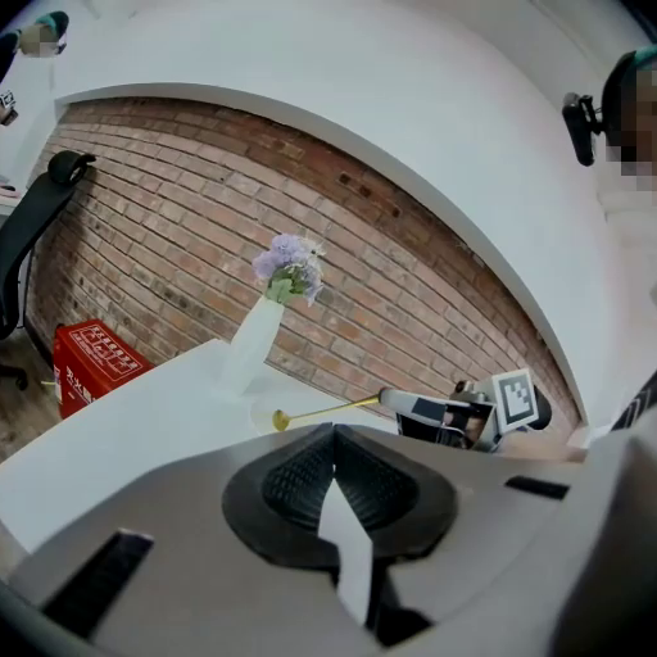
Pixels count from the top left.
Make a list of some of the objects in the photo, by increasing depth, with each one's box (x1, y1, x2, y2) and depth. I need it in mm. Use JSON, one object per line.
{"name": "purple flower bouquet", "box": [253, 235, 323, 305], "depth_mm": 292}
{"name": "white vase", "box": [219, 296, 285, 397], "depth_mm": 344}

